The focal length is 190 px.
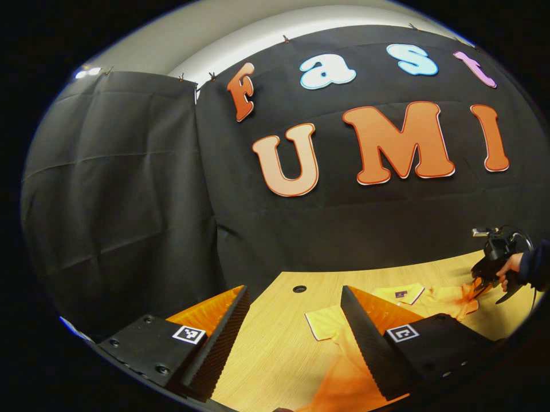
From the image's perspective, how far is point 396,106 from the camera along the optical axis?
1.487 feet

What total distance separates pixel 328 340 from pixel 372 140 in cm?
69.9

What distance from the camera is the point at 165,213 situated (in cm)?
72.1

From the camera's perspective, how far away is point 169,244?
701 mm

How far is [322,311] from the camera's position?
43.6cm

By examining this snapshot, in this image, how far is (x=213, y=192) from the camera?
3.048 feet

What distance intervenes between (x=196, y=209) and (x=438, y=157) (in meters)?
1.06

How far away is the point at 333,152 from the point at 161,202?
753 mm

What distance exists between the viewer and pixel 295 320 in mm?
422

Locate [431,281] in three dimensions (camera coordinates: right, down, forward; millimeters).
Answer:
(521, 292, 399)

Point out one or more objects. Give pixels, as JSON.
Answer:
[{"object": "shirt", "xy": [436, 300]}]

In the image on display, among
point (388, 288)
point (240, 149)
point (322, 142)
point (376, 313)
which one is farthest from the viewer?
point (240, 149)

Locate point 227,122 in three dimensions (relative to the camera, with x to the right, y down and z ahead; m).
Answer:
(-0.255, -0.487, 0.832)

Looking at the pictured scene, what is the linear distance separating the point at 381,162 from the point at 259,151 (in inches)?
19.69

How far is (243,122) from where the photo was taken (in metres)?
0.79

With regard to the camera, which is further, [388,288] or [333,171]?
[333,171]

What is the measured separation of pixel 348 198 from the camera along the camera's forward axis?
2.071 ft

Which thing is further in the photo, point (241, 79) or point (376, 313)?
point (241, 79)
